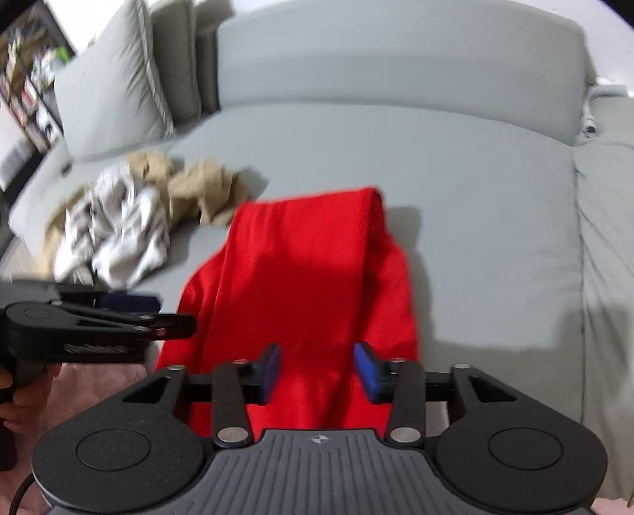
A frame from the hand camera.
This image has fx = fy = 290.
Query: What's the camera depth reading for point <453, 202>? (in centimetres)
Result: 31.0cm
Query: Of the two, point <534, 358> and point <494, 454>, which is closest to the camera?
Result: point <494, 454>
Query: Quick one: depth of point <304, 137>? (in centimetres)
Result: 45.2cm
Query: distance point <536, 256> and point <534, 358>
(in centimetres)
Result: 11.3cm
